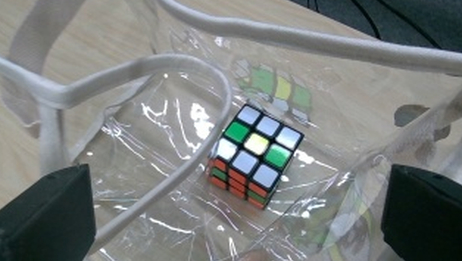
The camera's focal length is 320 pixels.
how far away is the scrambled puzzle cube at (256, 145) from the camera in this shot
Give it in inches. Looks like 9.8 in.
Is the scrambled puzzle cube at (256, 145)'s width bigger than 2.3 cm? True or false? True.
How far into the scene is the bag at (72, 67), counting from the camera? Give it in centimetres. Close to 35.9 cm.
